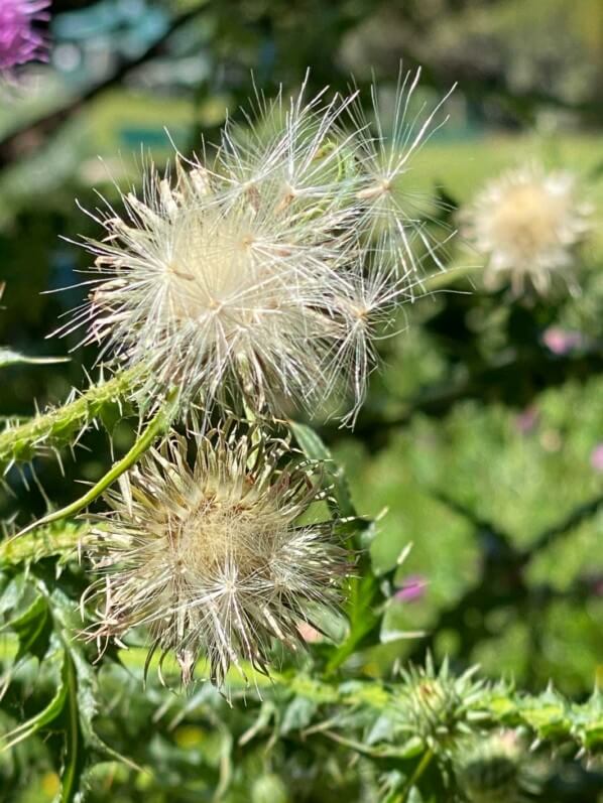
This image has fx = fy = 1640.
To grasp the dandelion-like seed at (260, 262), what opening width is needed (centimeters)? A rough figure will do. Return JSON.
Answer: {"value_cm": 4}
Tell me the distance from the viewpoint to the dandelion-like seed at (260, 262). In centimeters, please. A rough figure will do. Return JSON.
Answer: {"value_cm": 15}
